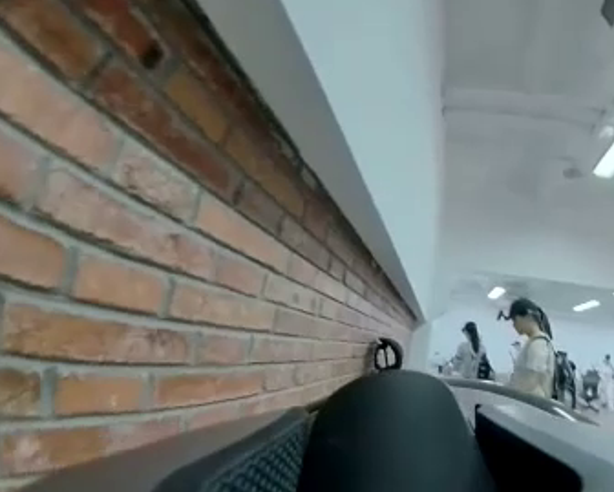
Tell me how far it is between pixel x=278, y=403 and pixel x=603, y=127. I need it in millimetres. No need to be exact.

Pixel x=278, y=403 and pixel x=603, y=127 sit about 2429 mm from each other.

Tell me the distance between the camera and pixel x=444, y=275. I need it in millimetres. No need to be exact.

The range from the camera to pixel x=444, y=275 is 2808 mm.

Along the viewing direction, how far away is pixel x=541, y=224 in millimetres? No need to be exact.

The scene depth at pixel x=541, y=224 is 2451 mm.

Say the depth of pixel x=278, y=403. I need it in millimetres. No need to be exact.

The image puts pixel x=278, y=403 at a depth of 554 mm.

